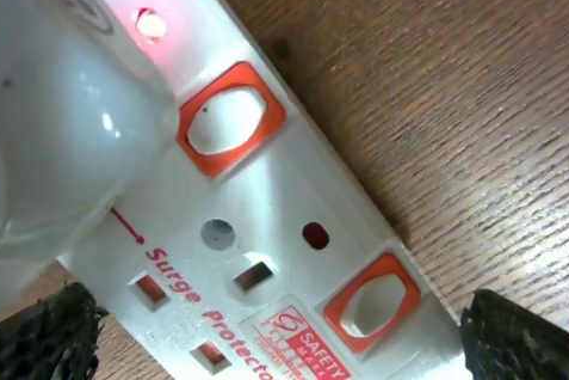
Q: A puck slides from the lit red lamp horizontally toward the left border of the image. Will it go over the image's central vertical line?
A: No.
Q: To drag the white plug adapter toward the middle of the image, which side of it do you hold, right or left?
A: Right.
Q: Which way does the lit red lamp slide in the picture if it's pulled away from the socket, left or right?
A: Left.
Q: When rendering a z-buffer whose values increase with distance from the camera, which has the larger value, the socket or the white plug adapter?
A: The socket.
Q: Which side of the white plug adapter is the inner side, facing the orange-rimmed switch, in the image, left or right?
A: Right.
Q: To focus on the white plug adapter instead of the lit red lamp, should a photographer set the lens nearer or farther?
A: Nearer.
